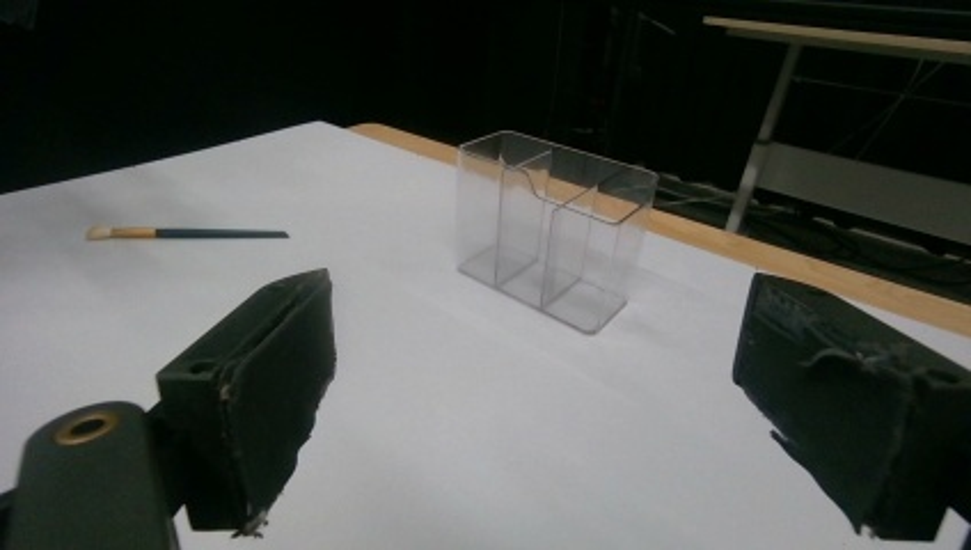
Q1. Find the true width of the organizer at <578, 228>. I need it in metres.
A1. 0.132

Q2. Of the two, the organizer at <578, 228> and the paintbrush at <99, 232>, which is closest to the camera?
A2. organizer

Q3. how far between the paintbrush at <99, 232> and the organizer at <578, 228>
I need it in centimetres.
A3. 40.2

